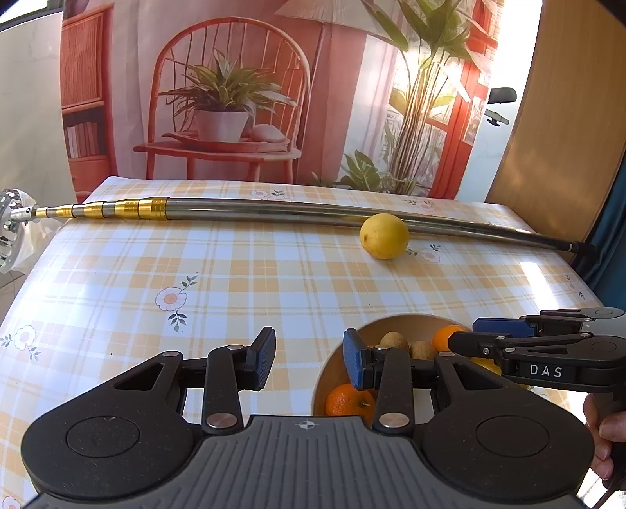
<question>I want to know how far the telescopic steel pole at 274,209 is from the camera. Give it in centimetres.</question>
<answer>That's 36.6 centimetres.</answer>
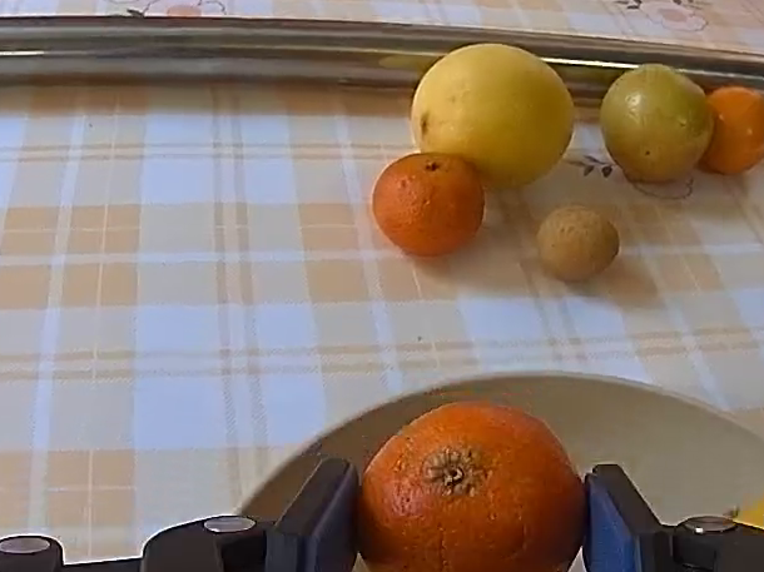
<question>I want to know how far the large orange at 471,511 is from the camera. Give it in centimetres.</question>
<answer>That's 12.3 centimetres.</answer>
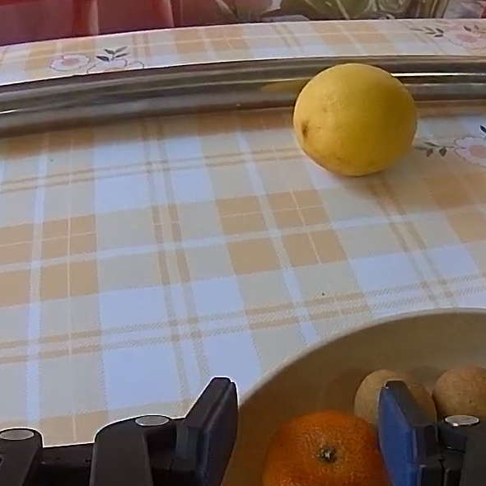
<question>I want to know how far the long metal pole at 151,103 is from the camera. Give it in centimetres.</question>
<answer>That's 32.1 centimetres.</answer>
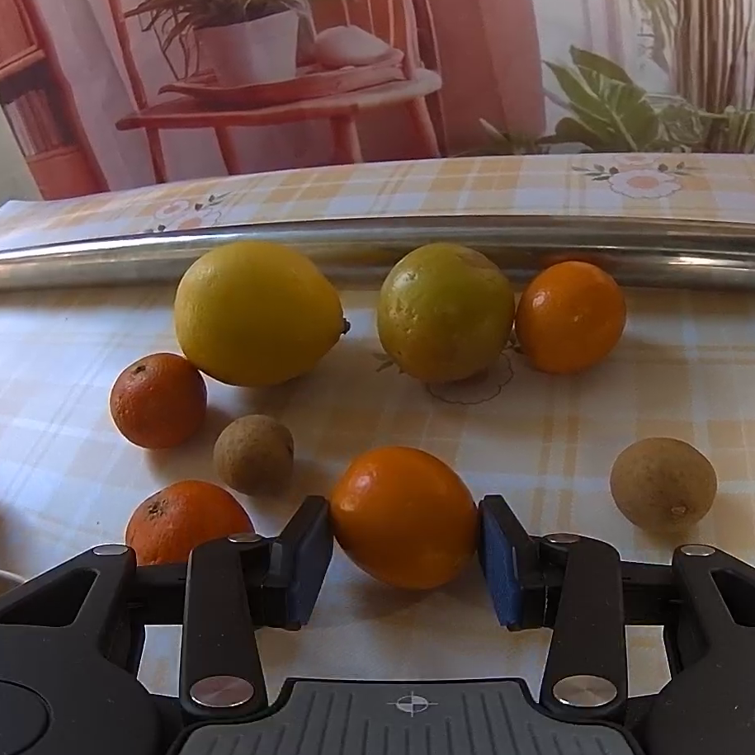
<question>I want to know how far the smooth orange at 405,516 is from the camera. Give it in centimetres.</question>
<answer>That's 13.1 centimetres.</answer>
